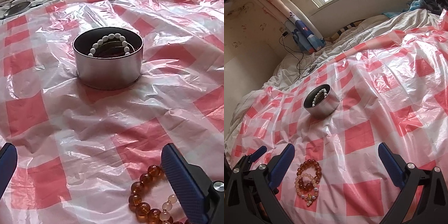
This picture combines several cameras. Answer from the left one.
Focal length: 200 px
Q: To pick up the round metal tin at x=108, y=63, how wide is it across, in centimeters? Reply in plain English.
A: Roughly 8.8 centimeters.
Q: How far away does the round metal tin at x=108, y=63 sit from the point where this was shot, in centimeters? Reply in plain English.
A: The depth is 23.4 centimeters.
